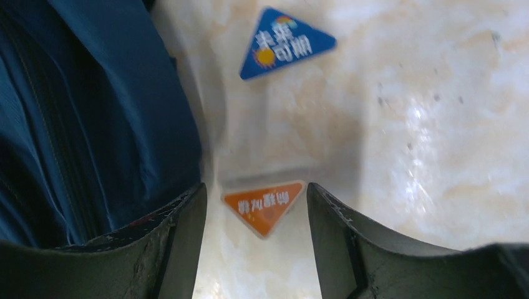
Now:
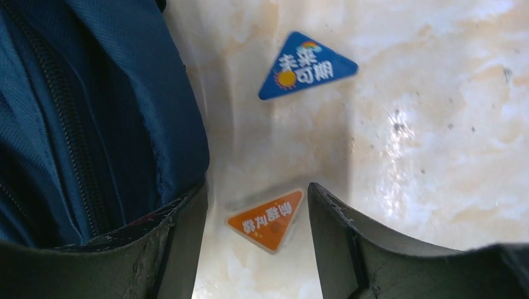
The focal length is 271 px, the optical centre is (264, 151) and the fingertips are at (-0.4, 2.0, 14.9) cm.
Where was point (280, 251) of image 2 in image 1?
[272, 236]
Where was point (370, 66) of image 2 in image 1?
[350, 39]
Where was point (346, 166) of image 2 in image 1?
[331, 143]
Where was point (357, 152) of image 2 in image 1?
[341, 129]
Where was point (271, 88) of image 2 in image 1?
[251, 67]
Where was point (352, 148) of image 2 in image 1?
[336, 125]
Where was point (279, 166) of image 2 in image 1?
[266, 147]
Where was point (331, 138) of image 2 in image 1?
[315, 116]
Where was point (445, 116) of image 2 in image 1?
[431, 87]
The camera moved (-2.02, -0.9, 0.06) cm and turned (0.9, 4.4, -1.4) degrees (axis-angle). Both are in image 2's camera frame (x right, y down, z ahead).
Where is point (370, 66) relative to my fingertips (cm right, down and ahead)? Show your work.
In image 1: (350, 39)
Lens distortion: small
Without the rotation = (350, 39) rotated by (-0.9, -4.4, 1.4) degrees = (330, 48)
Disparity in x = 330 - 370 = -40 px
Pixels from centre = 330 - 264 = 66 px
Depth = (focal length * move right - pixels from centre * move ahead) / disparity = (271 * (-2.02) - 66 * 0.06) / (-40) = (-547.42 - 3.96) / (-40) = -551.38 / (-40) = 13.8 cm
Right of the camera = (x - centre x) * depth / focal length = (370 - 264) * 13.8 / 271 = 5.4 cm
Down from the camera = (y - centre y) * depth / focal length = (66 - 151) * 13.8 / 271 = -4.3 cm
From the fingertips = (right, down, depth) - fingertips = (5.4, -4.3, 13.8) - (-0.4, 2.0, 14.9) = (5.8, -6.3, -1.1) cm
Between the fingers? no
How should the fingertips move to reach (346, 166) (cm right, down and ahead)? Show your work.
In image 1: (331, 143)
Lens distortion: small
Without the rotation = (331, 143) rotated by (-0.9, -4.4, 1.4) degrees = (309, 149)
Disparity in x = 309 - 346 = -37 px
Pixels from centre = 309 - 264 = 45 px
Depth = (focal length * move right - pixels from centre * move ahead) / disparity = (271 * (-2.02) - 45 * 0.06) / (-37) = (-547.42 - 2.7) / (-37) = -550.12 / (-37) = 14.9 cm
Right of the camera = (x - centre x) * depth / focal length = (346 - 264) * 14.9 / 271 = 4.5 cm
Down from the camera = (y - centre y) * depth / focal length = (166 - 151) * 14.9 / 271 = 0.8 cm
From the fingertips = (right, down, depth) - fingertips = (4.5, 0.8, 14.9) - (-0.4, 2.0, 14.9) = (4.9, -1.2, 0.0) cm
Between the fingers? maybe
